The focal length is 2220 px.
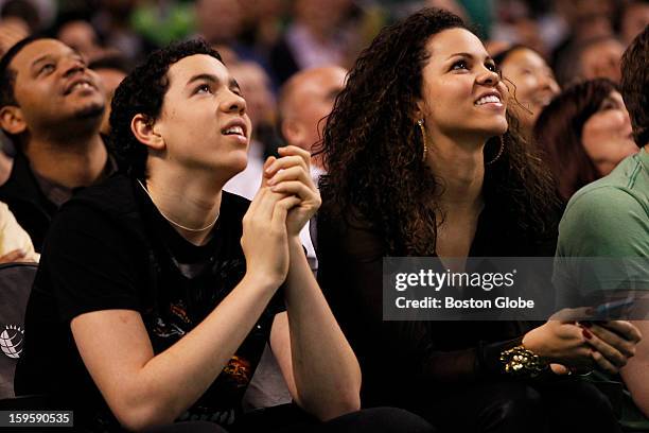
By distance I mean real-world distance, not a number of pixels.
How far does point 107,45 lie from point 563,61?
8.56 feet

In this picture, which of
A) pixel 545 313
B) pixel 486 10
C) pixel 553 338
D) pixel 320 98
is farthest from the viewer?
pixel 486 10

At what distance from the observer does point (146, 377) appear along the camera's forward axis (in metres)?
4.08

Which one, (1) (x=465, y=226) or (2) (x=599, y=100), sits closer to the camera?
(1) (x=465, y=226)

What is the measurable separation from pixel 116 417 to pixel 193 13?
380 inches

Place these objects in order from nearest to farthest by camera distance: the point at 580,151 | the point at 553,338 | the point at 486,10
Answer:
the point at 553,338, the point at 580,151, the point at 486,10

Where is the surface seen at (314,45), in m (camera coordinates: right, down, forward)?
(-0.06, -1.03, 13.33)

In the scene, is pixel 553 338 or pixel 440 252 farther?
pixel 440 252

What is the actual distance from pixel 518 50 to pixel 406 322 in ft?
13.3

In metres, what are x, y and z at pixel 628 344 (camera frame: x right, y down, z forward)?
(0.58, 0.24, 4.25)

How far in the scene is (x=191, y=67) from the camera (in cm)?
490

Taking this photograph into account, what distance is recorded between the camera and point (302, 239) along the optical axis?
6297 mm

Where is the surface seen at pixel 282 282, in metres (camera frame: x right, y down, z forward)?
(-0.08, 0.13, 4.44)

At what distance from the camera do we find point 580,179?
7070 mm

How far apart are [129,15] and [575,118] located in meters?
6.73

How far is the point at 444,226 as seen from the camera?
5.47m

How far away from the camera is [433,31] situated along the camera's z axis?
5629 mm

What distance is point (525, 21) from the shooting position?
1513 centimetres

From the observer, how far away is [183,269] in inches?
180

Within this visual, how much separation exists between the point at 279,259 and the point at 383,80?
137 cm

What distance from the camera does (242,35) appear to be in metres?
13.7

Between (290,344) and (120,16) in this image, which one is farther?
(120,16)

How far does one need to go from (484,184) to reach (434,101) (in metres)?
0.30
